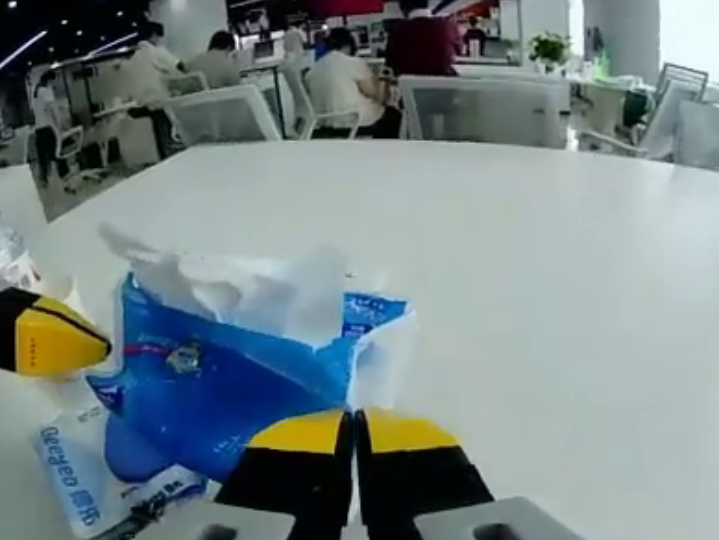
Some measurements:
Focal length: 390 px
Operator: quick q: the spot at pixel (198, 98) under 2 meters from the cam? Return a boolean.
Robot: true
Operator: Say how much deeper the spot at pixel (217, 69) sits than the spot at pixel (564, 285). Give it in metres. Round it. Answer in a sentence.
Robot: With the spot at pixel (564, 285) set to zero depth, the spot at pixel (217, 69) sits at 2.2 meters.
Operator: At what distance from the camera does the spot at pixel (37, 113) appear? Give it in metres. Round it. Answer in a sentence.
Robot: The spot at pixel (37, 113) is at a depth of 3.5 meters.
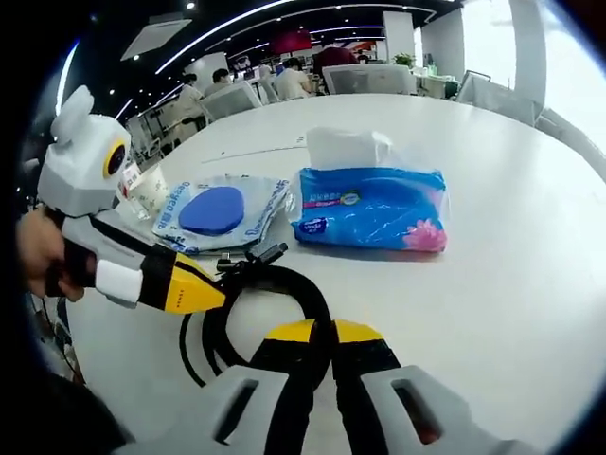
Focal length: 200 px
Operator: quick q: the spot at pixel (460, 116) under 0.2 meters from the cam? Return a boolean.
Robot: false
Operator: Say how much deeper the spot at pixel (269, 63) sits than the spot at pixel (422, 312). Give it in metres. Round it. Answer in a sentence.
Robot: With the spot at pixel (422, 312) set to zero depth, the spot at pixel (269, 63) sits at 2.4 meters.
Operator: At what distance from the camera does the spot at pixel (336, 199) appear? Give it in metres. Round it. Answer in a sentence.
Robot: The spot at pixel (336, 199) is at a depth of 0.2 meters.
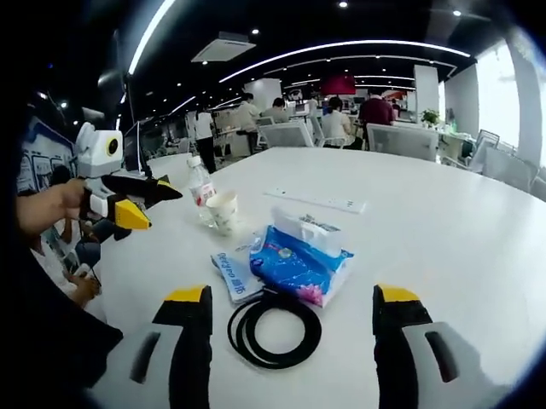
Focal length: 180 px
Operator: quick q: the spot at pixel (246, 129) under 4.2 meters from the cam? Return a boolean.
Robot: true
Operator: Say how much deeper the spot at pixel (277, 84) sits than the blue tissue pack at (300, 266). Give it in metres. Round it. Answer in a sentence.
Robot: With the blue tissue pack at (300, 266) set to zero depth, the spot at pixel (277, 84) sits at 4.6 meters.
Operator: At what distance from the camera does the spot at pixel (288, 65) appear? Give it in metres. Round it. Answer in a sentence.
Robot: The spot at pixel (288, 65) is at a depth of 4.1 meters.
